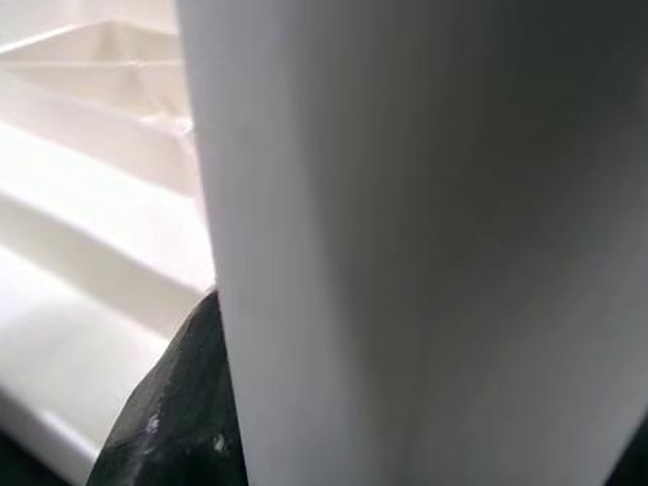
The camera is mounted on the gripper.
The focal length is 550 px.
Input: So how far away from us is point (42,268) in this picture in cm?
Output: 20 cm
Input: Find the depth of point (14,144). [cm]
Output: 28 cm
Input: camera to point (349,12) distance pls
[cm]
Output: 4 cm
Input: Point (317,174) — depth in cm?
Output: 5 cm
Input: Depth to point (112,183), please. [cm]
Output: 24 cm
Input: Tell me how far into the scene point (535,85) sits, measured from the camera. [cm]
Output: 4 cm
